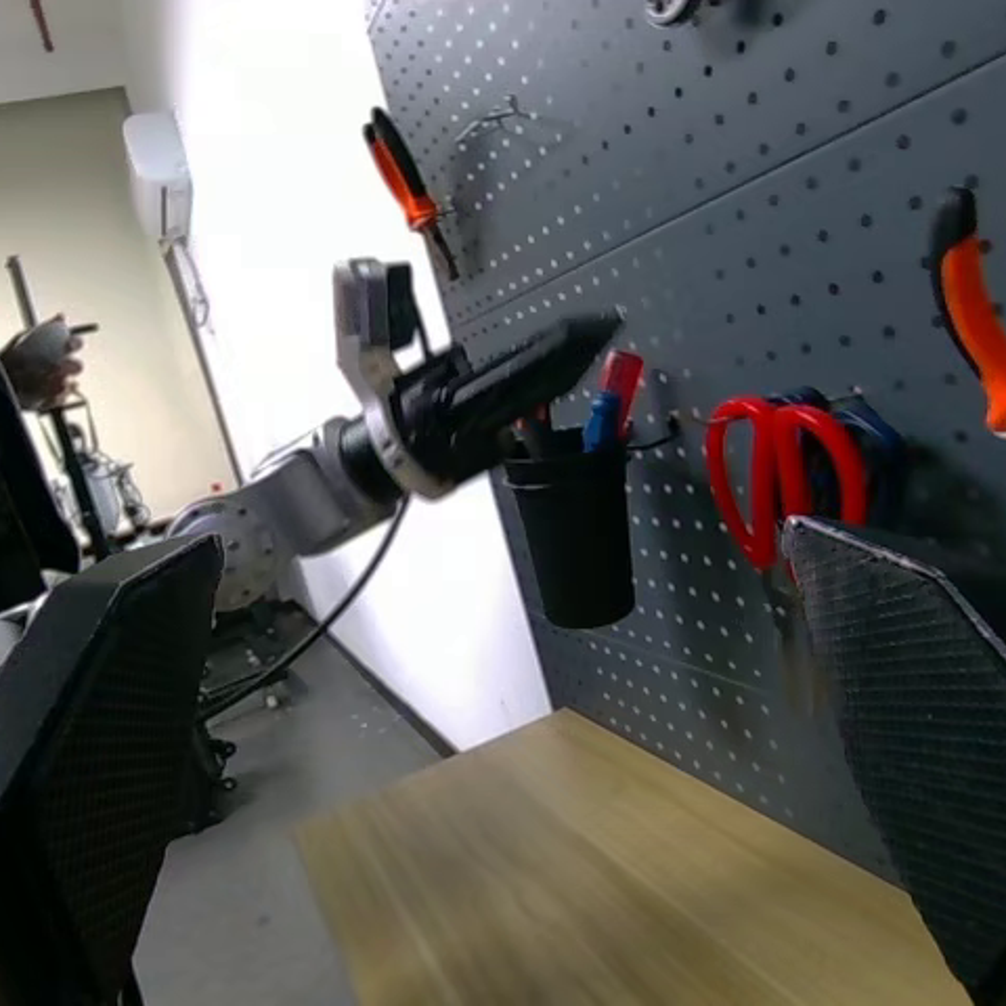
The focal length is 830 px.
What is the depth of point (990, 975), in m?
0.069
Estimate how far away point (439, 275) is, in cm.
74.8
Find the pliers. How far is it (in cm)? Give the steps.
Location: (397, 166)
Opposite edges: (371, 114), (454, 279)
Size in pixels = √((454 − 371)² + (279 − 114)²) = 185 px
Actual size ≈ 15.2 cm
Distance = focal length × actual size / size in pixels = 830 × 15.2 / 185 = 68.2 cm
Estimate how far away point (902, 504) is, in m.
0.355
